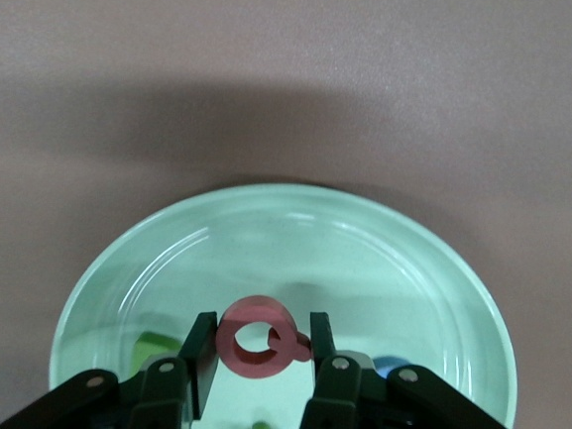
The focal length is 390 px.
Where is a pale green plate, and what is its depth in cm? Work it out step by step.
Pixel: (321, 250)
Edges: (82, 277), (499, 314)
Size in the image = sqrt((499 - 82)^2 + (314 - 277)^2) = 419 px
Actual size ≈ 16.6 cm
Depth = focal length * actual size / size in the image = 390 * 16.6 / 419 = 15.5 cm
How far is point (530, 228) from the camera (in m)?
0.167
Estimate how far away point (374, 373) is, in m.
0.119
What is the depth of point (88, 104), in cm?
16.0
